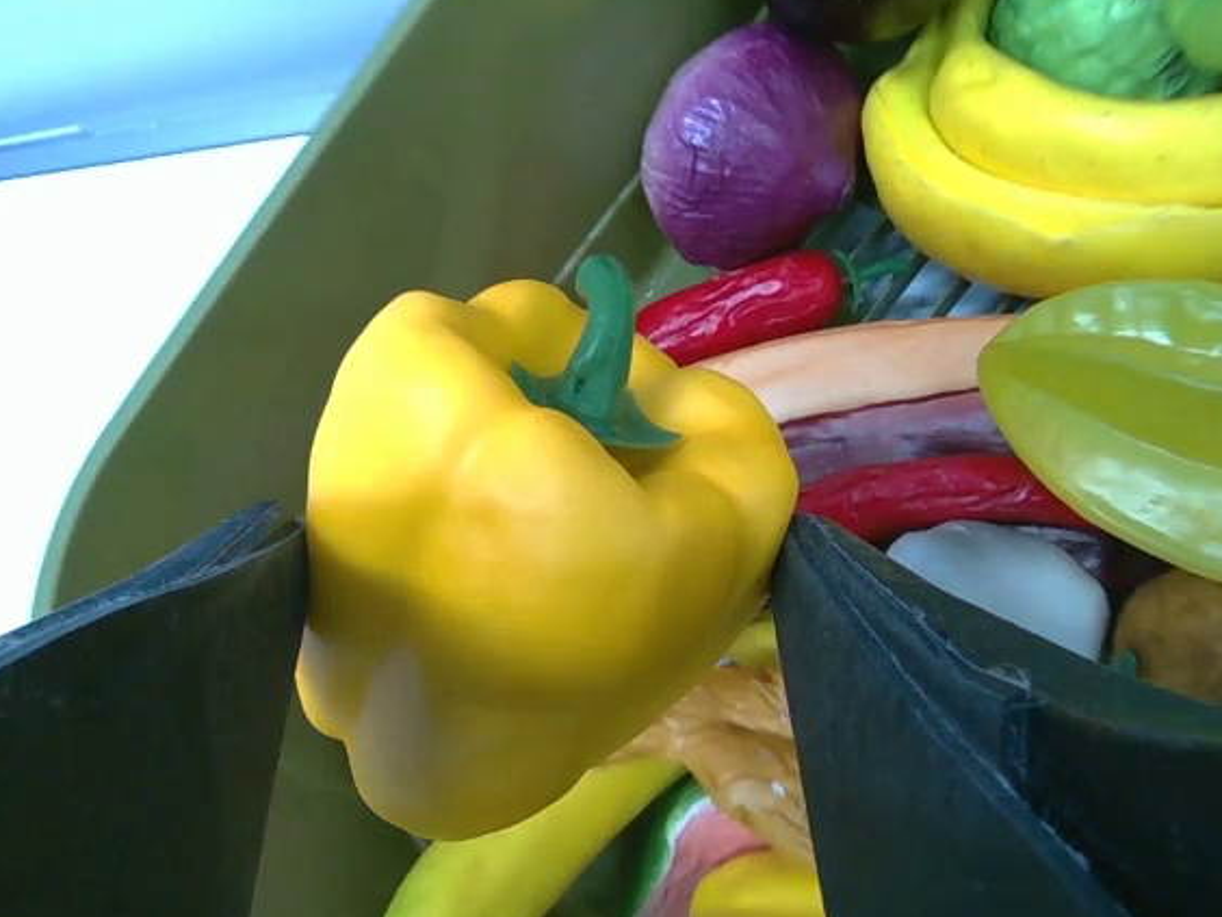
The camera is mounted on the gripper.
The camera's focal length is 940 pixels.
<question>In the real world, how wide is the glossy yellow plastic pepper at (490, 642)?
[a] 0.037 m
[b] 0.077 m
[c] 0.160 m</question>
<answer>[b]</answer>
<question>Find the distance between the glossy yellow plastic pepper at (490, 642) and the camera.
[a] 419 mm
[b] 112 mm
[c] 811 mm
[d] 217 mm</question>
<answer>[b]</answer>
